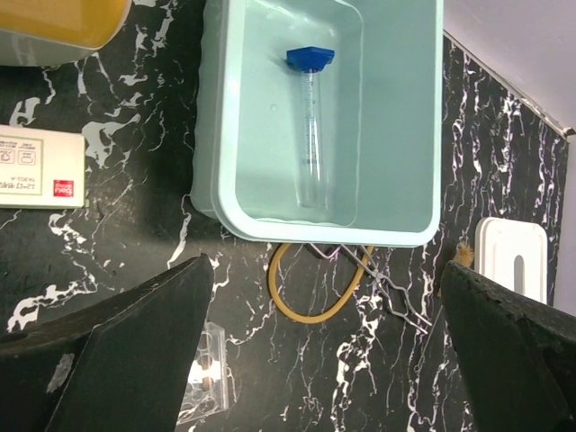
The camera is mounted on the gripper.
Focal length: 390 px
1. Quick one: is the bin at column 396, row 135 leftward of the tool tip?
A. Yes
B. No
B
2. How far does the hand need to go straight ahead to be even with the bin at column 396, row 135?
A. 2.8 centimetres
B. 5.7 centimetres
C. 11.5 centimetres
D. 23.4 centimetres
D
